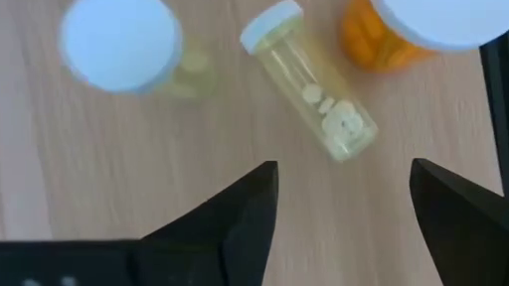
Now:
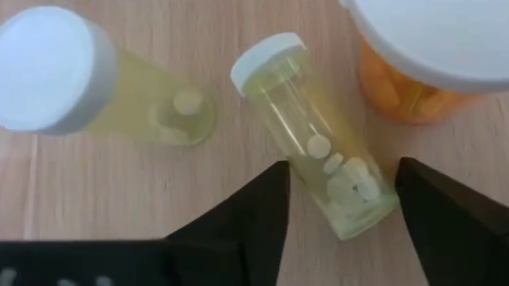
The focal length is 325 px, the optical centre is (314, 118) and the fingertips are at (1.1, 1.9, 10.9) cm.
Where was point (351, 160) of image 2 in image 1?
[340, 102]
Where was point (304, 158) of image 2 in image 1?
[303, 103]
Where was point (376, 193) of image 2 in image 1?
[361, 126]
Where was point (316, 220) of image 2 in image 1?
[309, 153]
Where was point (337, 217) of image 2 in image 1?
[333, 146]
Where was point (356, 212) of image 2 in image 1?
[347, 141]
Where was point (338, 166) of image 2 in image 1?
[330, 107]
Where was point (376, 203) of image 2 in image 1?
[361, 133]
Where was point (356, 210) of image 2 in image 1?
[347, 139]
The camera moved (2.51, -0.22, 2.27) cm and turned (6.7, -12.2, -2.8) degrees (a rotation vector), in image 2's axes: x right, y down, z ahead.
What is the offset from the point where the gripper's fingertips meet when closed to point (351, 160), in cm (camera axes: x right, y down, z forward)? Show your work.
Same point in image 1: (340, 102)
Lens distortion: small
Without the rotation = (340, 102) rotated by (-6.7, 12.2, 2.8) degrees = (412, 143)
Disparity in x = 412 - 351 = 61 px
Pixels from centre = 412 - 314 = 98 px
Depth = (focal length · move right - pixels from centre · move ahead) / disparity = (325 · 2.51 - 98 · 2.27) / 61 = (815.75 - 222.46) / 61 = 593.29 / 61 = 9.7 cm
Right of the camera = (x - centre x) · depth / focal length = (351 - 314) · 9.7 / 325 = 1.1 cm
Down from the camera = (y - centre y) · depth / focal length = (160 - 118) · 9.7 / 325 = 1.3 cm
From the fingertips = (right, down, depth) - fingertips = (1.1, 1.3, 9.7) - (1.1, 1.9, 10.9) = (0.0, -0.6, -1.2) cm
Between the fingers? yes
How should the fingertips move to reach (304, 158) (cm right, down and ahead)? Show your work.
Same point in image 1: (303, 103)
Lens distortion: small
Without the rotation = (303, 103) rotated by (-6.7, 12.2, 2.8) degrees = (373, 142)
Disparity in x = 373 - 304 = 69 px
Pixels from centre = 373 - 314 = 59 px
Depth = (focal length · move right - pixels from centre · move ahead) / disparity = (325 · 2.51 - 59 · 2.27) / 69 = (815.75 - 133.93) / 69 = 681.82 / 69 = 9.9 cm
Right of the camera = (x - centre x) · depth / focal length = (304 - 314) · 9.9 / 325 = -0.3 cm
Down from the camera = (y - centre y) · depth / focal length = (158 - 118) · 9.9 / 325 = 1.2 cm
From the fingertips = (right, down, depth) - fingertips = (-0.3, 1.2, 9.9) - (1.1, 1.9, 10.9) = (-1.4, -0.7, -1.0) cm
Between the fingers? yes
